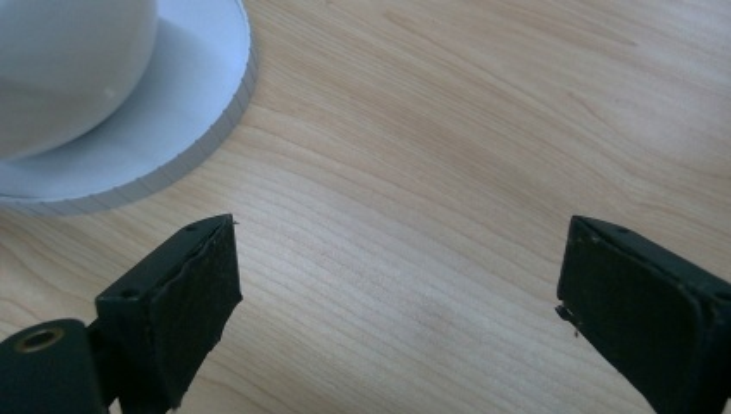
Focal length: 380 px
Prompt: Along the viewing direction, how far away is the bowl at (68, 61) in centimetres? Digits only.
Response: 11.9

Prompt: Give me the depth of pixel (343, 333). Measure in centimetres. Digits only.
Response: 15.7

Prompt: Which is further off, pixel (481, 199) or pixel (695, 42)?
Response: pixel (695, 42)

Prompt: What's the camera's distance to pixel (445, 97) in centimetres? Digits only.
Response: 20.4

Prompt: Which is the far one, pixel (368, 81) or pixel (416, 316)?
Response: pixel (368, 81)

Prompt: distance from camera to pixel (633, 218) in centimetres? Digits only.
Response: 18.1

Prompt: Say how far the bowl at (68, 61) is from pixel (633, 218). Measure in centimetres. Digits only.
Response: 24.1

